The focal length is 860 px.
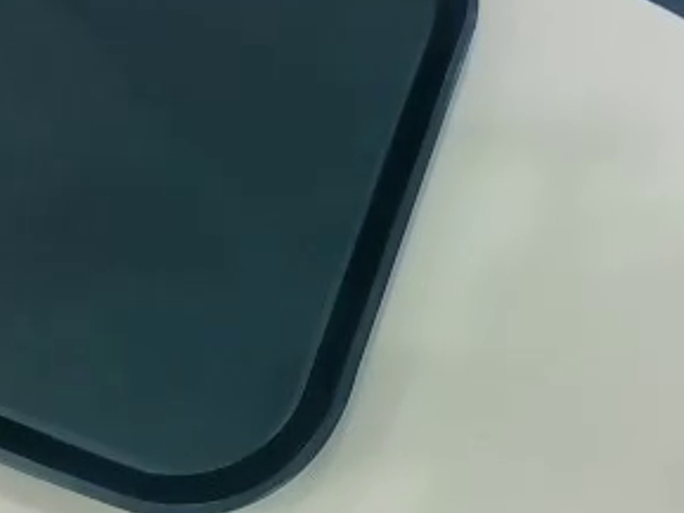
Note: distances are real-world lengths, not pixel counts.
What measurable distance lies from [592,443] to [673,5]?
32.14 inches

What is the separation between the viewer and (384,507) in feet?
0.964

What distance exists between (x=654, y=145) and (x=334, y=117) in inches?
5.35

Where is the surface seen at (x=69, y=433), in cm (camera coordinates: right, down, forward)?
(-9.3, 5.9, 27.7)

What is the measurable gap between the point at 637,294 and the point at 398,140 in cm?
11.3

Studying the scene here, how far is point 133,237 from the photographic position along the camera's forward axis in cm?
29.5

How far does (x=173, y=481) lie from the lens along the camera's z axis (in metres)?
0.280

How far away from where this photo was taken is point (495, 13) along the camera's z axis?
0.342m

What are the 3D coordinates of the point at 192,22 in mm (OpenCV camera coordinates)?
(-57, -90, 316)

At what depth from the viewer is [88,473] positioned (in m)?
0.275

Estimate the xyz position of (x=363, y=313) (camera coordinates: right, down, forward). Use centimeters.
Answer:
(0.7, 1.9, 29.1)

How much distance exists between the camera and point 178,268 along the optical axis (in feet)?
0.970

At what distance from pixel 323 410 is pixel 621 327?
0.409 ft

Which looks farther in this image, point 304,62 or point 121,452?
point 304,62

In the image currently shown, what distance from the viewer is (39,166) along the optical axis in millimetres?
295

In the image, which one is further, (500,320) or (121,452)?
(500,320)

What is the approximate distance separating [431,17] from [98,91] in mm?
132

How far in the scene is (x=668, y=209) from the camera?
337 millimetres

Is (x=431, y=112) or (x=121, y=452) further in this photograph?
(x=431, y=112)

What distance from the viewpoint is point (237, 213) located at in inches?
11.94

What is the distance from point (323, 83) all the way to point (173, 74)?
5.6cm
